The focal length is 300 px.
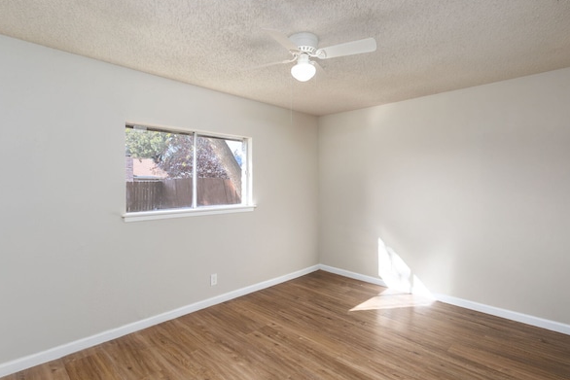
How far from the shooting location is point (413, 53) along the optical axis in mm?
2377

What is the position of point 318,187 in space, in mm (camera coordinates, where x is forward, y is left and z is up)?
(4771, -540, 49)

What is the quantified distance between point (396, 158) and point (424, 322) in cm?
194

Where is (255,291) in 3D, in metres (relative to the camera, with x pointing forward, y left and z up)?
(3.84, 0.38, -1.29)

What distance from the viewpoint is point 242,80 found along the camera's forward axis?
119 inches

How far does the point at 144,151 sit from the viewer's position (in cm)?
299

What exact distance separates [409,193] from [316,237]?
1.64 m

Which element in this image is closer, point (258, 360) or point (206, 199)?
point (258, 360)

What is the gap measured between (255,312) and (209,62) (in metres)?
2.54

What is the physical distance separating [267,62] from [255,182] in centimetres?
162

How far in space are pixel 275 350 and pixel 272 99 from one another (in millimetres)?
2776

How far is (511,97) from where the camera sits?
2950 millimetres

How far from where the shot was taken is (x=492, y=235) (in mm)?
3089

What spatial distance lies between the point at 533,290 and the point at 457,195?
3.68 ft

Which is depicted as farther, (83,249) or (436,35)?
(83,249)

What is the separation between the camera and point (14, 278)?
2253mm

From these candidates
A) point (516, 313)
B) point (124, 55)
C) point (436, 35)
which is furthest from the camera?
point (516, 313)

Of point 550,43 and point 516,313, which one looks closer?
point 550,43

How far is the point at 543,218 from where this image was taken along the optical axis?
9.19 ft

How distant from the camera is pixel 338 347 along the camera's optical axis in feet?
8.38

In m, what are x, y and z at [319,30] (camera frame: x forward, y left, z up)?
(2.01, -0.24, 1.09)

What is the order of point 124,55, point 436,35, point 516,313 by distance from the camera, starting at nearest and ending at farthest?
point 436,35 < point 124,55 < point 516,313

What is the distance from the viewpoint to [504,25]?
6.36ft
